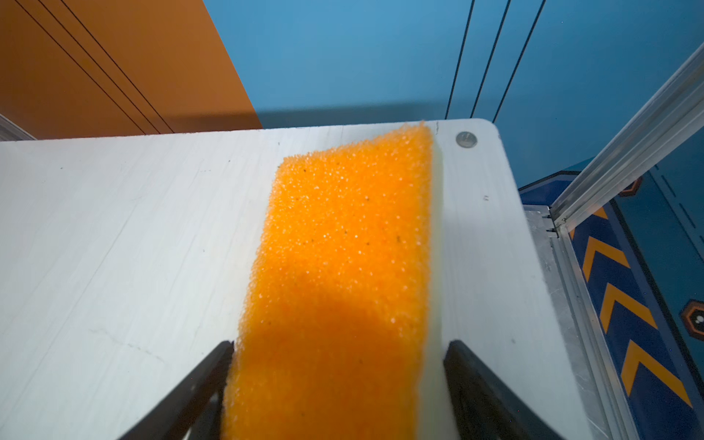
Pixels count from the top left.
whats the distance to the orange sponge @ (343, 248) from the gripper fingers The orange sponge @ (343, 248) is 4.1 cm away.
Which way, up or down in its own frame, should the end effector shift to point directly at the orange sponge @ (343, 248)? It's up in the gripper's frame.
